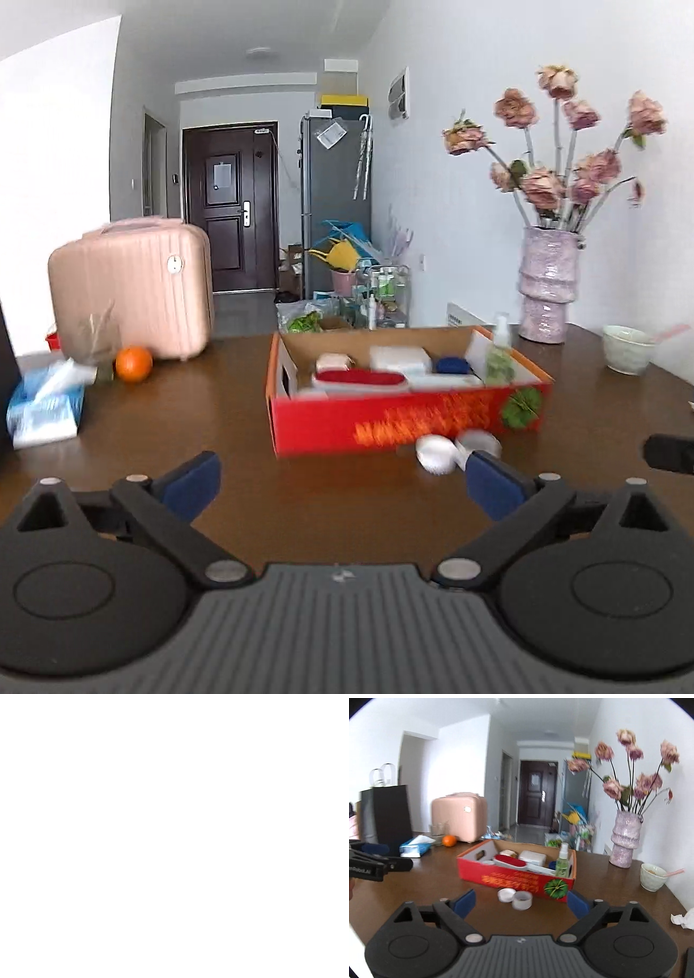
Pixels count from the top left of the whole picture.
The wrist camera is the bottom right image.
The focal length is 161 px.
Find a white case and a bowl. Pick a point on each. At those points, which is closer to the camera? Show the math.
White case: pixel (532, 857), depth ≈ 54.4 cm
Bowl: pixel (653, 876), depth ≈ 38.5 cm
Comparison: 38.5 < 54.4
Closer to the camera: bowl
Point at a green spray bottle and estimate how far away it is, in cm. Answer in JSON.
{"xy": [562, 861], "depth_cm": 41.6}
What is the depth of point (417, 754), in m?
2.745
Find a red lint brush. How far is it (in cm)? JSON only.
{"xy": [509, 861], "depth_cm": 53.0}
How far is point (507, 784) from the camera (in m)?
3.990
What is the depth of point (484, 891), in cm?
40.6
